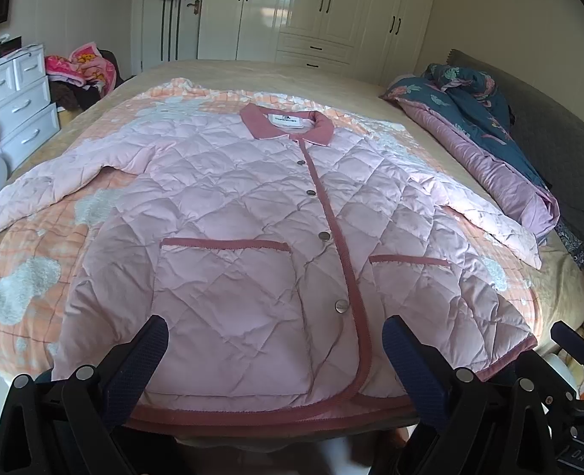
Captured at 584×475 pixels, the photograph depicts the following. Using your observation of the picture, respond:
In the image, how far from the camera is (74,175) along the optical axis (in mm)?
298

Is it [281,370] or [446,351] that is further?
[446,351]

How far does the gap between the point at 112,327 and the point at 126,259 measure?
7.6cm

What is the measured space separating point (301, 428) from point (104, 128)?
72.2 centimetres

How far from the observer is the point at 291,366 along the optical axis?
21.4 centimetres

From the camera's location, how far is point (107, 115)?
54.1 centimetres

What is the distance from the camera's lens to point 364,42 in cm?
214.9

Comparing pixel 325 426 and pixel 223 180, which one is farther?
pixel 223 180

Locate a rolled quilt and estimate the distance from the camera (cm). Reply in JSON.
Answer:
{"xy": [486, 147], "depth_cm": 78.2}

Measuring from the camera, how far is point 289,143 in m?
0.526

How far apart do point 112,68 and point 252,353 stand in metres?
2.385

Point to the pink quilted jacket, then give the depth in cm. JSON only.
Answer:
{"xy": [240, 240], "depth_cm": 29.1}

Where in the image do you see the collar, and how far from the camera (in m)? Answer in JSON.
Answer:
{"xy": [286, 123], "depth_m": 0.606}

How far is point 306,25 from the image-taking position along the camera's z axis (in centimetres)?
200.1

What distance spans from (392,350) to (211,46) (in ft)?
9.498

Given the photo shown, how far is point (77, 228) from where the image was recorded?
27.7 centimetres

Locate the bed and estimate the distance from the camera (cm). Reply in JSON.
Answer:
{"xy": [210, 72], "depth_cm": 107.3}

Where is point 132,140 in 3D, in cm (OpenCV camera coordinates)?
(-27.9, -17.6, 37.9)

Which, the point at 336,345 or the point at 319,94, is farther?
the point at 319,94

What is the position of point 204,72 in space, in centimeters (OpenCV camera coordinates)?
(-42.2, -83.8, 107.4)

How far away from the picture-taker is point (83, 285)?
0.592 feet
